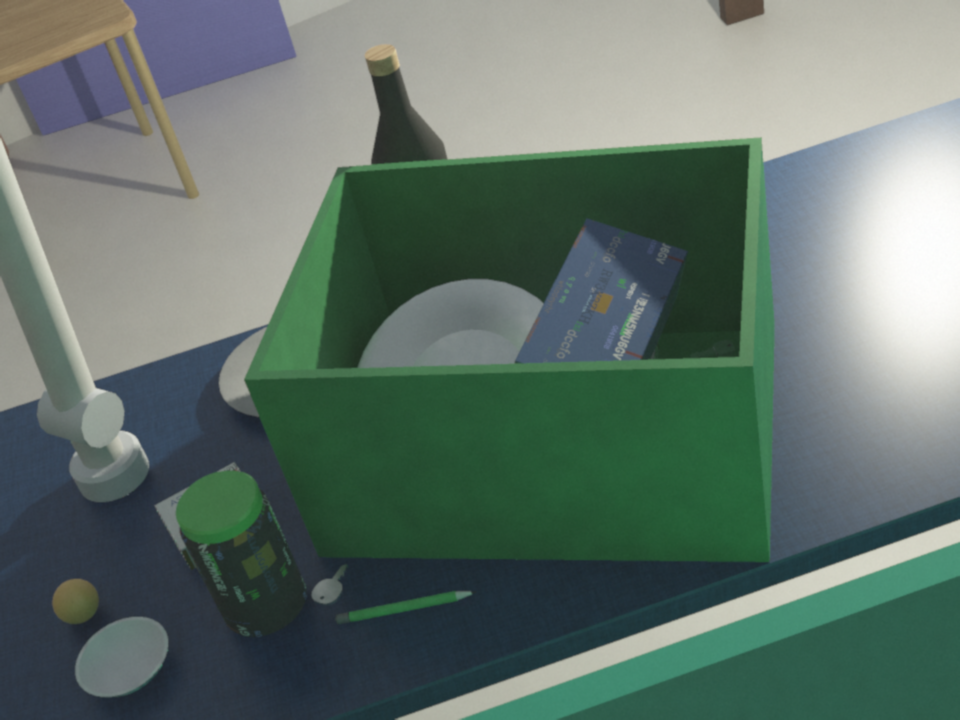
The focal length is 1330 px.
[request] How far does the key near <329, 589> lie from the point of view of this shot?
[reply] 1171mm
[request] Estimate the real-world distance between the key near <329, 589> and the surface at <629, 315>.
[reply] 355mm
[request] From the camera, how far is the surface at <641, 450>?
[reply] 1041mm
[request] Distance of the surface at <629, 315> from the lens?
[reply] 1122mm
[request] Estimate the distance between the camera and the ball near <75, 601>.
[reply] 1178mm
